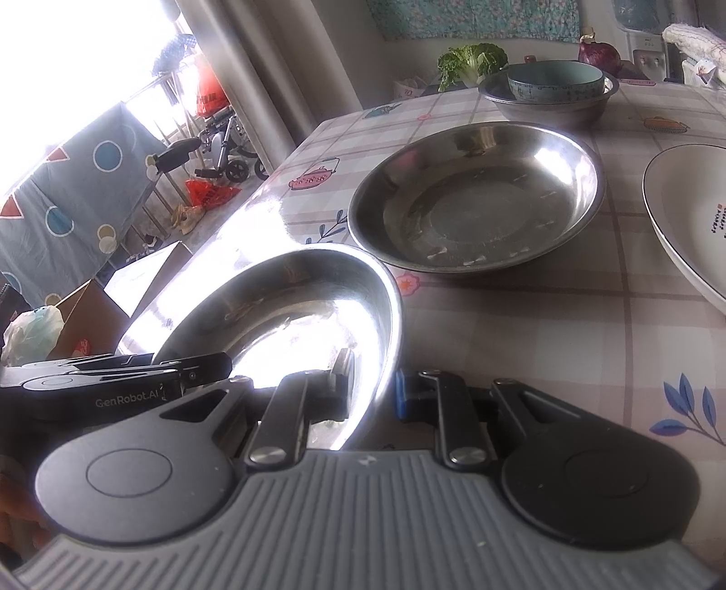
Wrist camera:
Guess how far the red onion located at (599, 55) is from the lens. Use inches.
16.4 inches
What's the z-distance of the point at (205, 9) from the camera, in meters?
1.057 meters
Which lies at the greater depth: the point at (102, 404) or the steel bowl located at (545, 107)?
the steel bowl located at (545, 107)
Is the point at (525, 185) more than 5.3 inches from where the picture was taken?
yes
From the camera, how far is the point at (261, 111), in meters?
1.437 meters
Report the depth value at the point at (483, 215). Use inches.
9.8 inches
